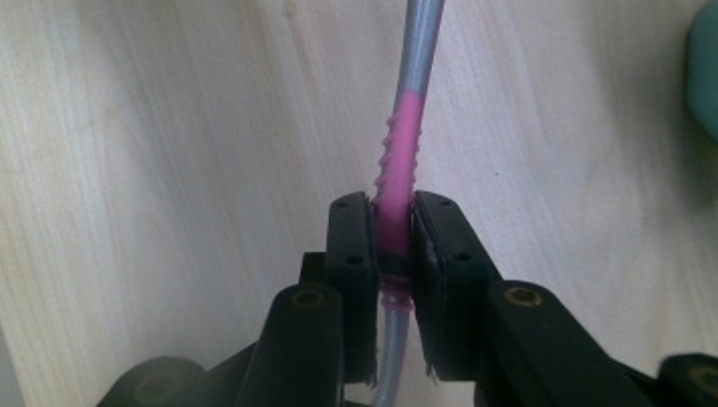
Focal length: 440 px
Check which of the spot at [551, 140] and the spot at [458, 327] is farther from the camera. spot at [551, 140]
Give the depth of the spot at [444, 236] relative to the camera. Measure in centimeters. 8.3
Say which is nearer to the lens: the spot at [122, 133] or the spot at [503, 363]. spot at [503, 363]
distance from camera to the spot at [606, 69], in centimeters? 16.6
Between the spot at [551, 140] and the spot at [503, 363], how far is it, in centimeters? 12.5
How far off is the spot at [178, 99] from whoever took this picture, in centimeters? 17.1
